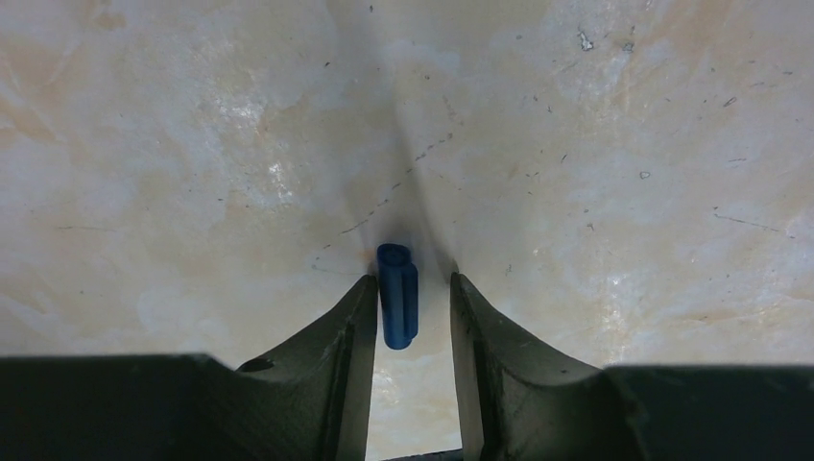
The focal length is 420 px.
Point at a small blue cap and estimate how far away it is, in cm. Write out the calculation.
Pixel: (397, 298)
Endpoints: (380, 297), (418, 294)
Size in the image = sqrt((418 - 380)^2 + (297 - 294)^2) = 38 px
Physical size ≈ 1.3 cm
Distance = focal length * physical size / size in the image = 420 * 1.3 / 38 = 14.4 cm
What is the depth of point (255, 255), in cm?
14.7
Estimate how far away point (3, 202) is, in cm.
13.8
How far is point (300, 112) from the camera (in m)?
0.12
